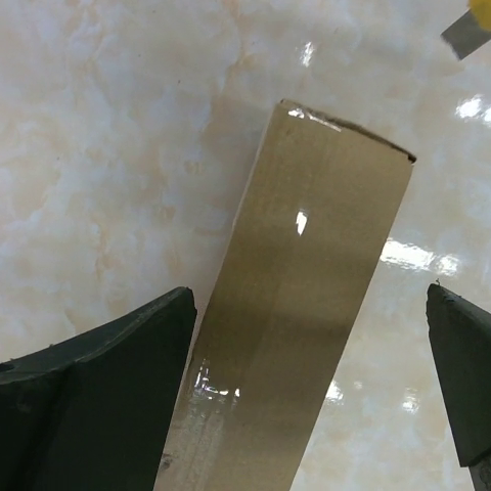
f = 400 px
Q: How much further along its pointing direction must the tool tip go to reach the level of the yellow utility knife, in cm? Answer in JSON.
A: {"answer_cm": 7.2}
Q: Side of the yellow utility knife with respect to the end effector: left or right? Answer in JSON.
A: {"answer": "right"}
